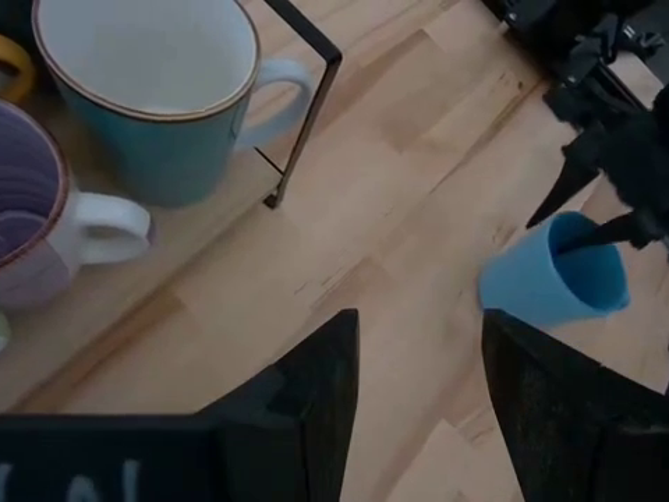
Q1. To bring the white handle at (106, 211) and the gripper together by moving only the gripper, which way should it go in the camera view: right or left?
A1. Left.

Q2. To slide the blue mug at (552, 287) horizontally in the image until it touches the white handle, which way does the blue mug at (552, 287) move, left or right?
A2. Left.

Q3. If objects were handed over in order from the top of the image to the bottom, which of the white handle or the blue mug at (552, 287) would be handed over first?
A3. The white handle.

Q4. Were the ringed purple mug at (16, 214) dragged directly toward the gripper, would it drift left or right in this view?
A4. Right.

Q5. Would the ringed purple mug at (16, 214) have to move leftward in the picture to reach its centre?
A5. No.

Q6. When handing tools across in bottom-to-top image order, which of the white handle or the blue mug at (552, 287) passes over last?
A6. The white handle.

